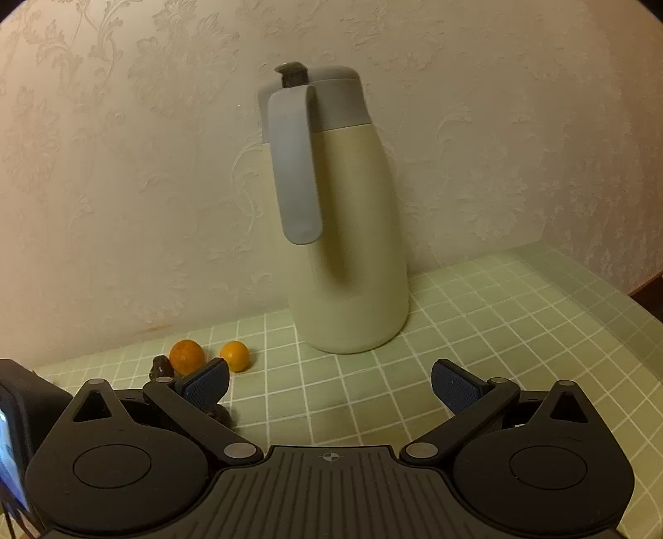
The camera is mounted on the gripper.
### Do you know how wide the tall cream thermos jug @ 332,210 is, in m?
0.115

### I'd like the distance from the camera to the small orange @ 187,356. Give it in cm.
31.8

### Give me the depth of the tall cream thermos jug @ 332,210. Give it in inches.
9.5

